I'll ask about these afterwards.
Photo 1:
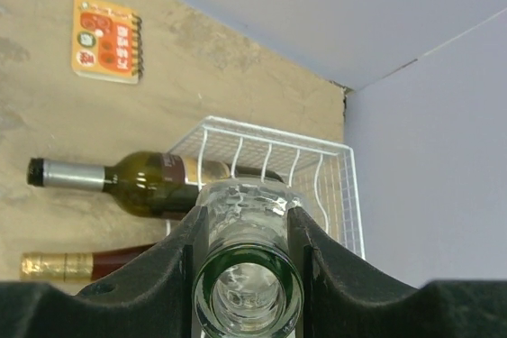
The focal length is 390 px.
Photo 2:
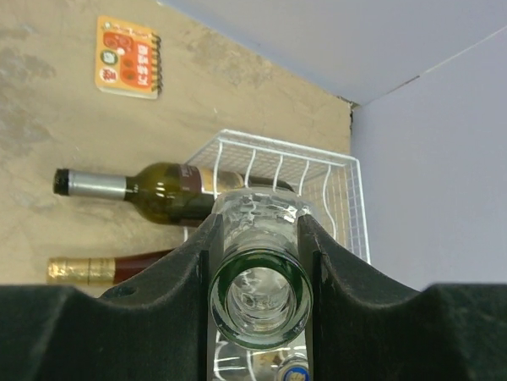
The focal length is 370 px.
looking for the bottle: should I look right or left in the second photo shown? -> left
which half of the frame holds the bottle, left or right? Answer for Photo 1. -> left
